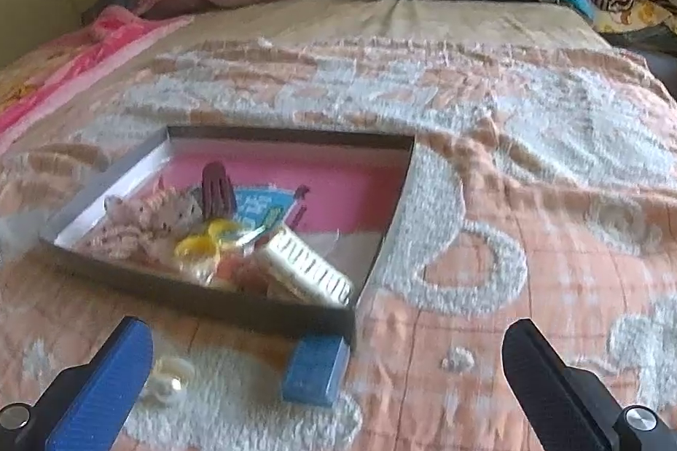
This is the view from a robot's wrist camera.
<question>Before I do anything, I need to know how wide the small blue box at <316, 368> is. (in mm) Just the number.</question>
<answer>33</answer>
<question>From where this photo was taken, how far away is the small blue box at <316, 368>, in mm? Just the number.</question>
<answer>247</answer>
